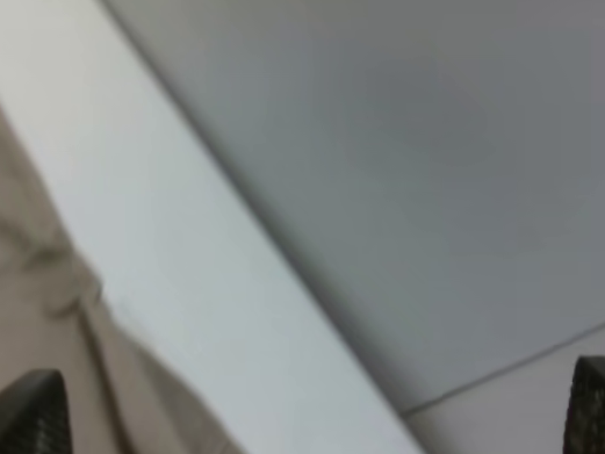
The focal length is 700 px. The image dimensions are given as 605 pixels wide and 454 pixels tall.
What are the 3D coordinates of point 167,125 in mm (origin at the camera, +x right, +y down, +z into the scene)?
(-82, -62, 428)

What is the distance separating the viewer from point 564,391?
1.297ft

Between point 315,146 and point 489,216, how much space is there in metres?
0.116

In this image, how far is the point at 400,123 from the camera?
1.236 ft

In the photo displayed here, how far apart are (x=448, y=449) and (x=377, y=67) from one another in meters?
0.239

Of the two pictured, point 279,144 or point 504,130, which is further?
point 279,144

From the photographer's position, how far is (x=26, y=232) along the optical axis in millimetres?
336

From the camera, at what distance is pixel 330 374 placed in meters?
0.413

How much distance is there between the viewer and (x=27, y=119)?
375 millimetres

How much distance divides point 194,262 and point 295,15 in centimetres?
14.9

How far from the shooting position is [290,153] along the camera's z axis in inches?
17.38

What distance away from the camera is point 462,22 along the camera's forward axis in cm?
32.9

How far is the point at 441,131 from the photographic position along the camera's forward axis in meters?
0.361

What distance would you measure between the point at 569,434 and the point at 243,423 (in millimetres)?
267

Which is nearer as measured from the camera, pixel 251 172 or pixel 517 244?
pixel 517 244

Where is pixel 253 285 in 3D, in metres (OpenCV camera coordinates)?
(-0.029, 0.034, 0.411)

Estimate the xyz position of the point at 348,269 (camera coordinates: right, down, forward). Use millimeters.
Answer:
(30, 28, 448)

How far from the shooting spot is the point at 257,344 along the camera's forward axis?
15.49 inches

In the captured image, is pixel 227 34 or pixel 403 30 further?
pixel 227 34

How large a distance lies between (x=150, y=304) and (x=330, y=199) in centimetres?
13.3

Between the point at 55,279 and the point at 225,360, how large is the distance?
0.328ft
